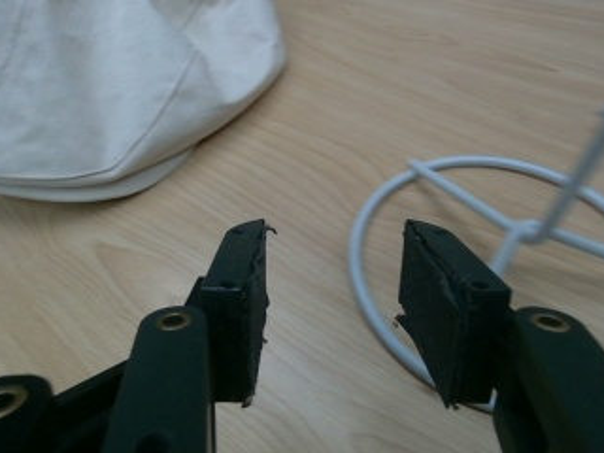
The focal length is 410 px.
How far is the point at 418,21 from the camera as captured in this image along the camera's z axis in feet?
1.106

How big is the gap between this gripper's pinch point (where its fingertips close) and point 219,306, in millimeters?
46

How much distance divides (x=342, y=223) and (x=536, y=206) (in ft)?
0.322

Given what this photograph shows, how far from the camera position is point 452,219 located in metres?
0.205

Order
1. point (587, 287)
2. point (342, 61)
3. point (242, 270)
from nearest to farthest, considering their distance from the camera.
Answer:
point (242, 270) < point (587, 287) < point (342, 61)

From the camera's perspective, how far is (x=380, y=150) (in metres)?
0.240

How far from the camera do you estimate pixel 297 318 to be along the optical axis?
17.6 cm

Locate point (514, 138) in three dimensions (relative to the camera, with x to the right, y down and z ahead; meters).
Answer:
(0.124, -0.051, 0.240)

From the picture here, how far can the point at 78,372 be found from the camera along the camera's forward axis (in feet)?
0.549

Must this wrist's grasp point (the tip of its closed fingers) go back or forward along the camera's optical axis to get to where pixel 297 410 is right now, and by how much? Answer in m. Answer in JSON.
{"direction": "forward", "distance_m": 0.041}

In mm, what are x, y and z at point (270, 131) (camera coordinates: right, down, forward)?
(-20, -60, 259)

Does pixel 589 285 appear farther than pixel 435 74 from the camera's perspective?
No

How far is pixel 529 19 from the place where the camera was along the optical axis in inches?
12.86

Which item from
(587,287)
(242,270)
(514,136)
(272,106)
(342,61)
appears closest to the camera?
(242,270)

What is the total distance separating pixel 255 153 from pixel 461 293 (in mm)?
190

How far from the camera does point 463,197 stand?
0.193 metres

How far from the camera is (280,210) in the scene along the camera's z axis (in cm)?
21.6

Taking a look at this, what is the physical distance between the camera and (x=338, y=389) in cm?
15.7

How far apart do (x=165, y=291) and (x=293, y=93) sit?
0.165 metres

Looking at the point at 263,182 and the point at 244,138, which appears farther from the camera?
the point at 244,138

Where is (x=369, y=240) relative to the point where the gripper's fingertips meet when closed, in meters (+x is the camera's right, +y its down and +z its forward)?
(0.024, 0.000, 0.087)

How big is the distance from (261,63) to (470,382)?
246 millimetres

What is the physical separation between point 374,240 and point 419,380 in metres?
0.068

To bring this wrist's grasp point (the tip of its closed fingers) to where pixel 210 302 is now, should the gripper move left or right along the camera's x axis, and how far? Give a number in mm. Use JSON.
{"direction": "left", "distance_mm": 24}

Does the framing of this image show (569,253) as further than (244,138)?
No

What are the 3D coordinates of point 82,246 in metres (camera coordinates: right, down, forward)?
(-0.113, 0.010, 0.209)

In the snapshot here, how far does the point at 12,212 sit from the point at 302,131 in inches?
6.84
